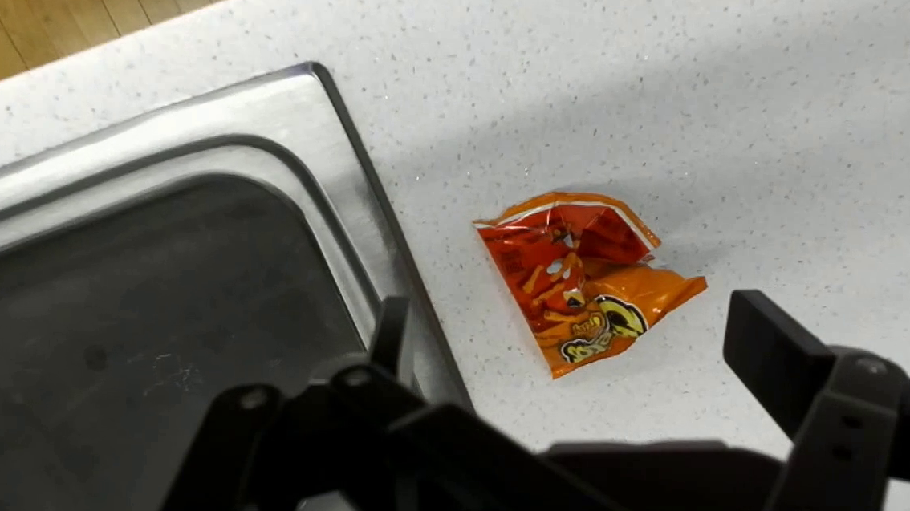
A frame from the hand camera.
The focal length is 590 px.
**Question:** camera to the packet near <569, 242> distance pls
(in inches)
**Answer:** Its depth is about 13.2 in.

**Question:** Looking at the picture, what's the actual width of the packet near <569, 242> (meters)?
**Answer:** Around 0.090 m across.

